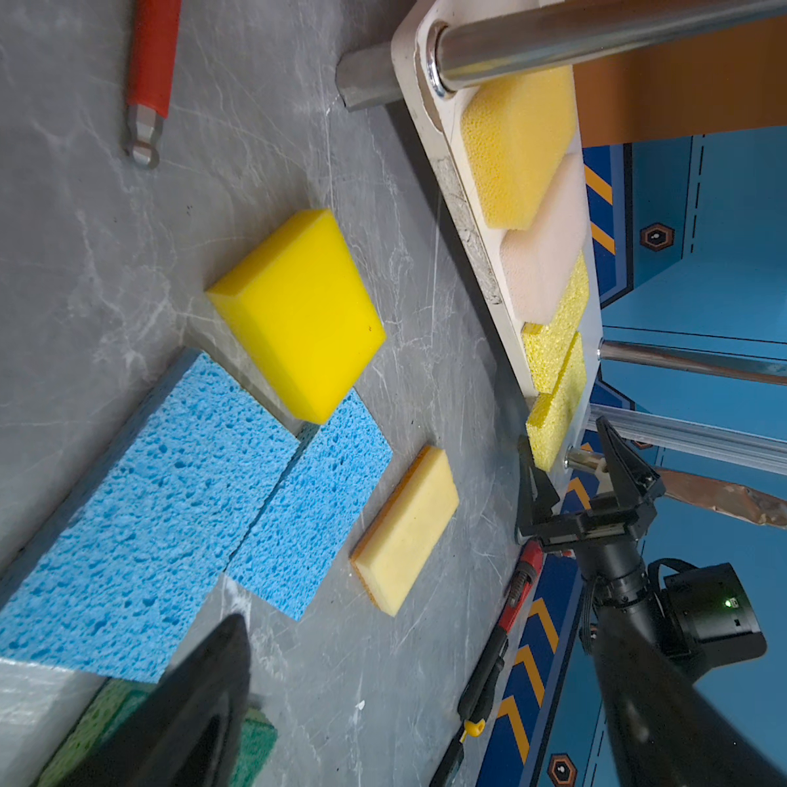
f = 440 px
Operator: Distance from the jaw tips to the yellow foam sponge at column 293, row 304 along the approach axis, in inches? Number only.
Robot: 5.9
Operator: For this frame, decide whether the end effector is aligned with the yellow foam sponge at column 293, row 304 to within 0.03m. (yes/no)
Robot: No
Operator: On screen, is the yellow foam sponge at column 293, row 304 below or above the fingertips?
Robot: Above
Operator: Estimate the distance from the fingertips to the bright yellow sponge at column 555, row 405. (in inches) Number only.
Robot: 14.4
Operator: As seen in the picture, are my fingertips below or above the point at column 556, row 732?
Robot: Above
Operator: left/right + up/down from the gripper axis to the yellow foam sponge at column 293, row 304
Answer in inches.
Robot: left 2.4, up 1.0
